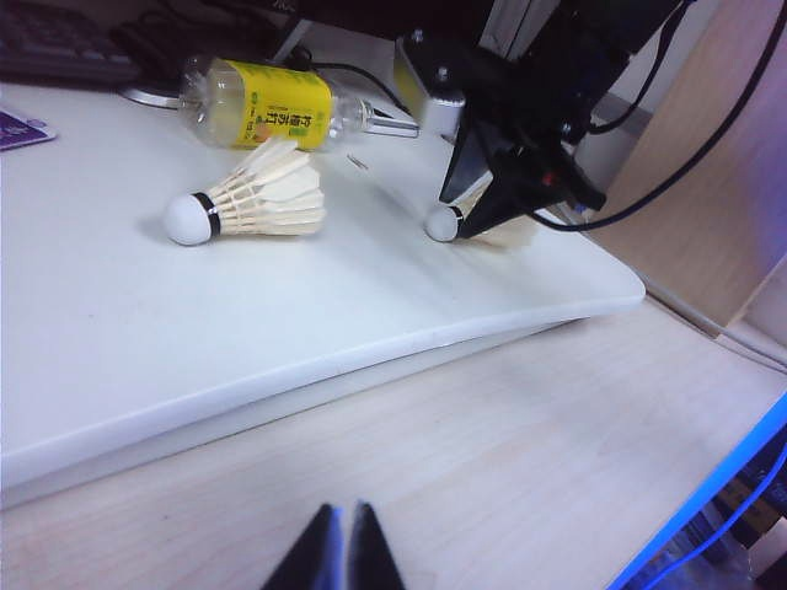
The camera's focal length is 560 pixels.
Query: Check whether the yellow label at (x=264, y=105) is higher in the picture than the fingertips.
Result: yep
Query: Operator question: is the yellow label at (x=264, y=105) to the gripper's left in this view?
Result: yep
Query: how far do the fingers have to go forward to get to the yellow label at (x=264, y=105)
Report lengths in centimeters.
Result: 38.2 cm
